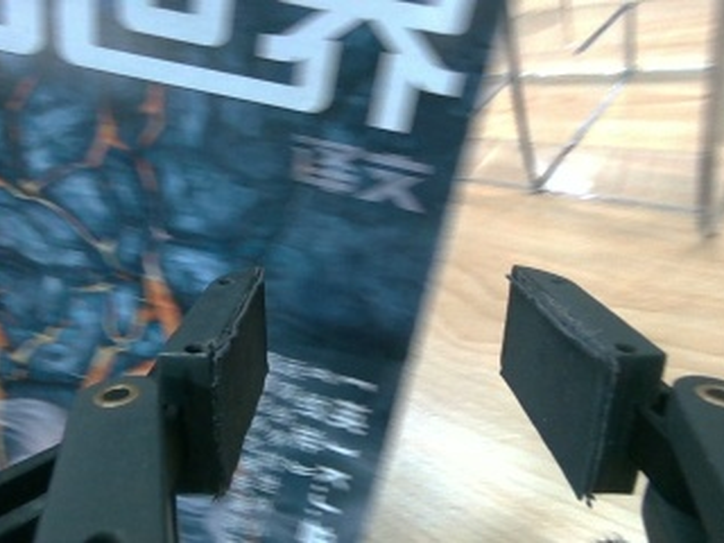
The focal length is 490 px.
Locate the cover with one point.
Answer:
(93,193)

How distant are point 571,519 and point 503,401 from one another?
1.76 inches

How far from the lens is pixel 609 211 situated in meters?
0.230

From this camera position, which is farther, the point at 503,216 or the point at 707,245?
the point at 503,216

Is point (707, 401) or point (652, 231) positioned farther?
point (652, 231)

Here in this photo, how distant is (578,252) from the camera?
0.221 metres

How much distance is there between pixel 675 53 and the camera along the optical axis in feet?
0.979

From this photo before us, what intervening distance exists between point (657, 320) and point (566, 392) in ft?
0.427

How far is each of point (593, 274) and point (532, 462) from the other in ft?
0.281

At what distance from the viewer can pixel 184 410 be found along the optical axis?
69 millimetres

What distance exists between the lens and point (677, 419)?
0.206 ft

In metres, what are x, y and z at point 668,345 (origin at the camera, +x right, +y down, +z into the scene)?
(0.108, 0.026, 0.176)

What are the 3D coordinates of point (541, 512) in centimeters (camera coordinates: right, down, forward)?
(5.6, 7.5, 15.4)

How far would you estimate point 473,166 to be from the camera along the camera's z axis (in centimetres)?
29.3

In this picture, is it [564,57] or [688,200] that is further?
[564,57]

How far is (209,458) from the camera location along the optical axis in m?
0.072

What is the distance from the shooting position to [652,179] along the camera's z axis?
9.20 inches

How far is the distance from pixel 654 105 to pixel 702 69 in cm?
3.8
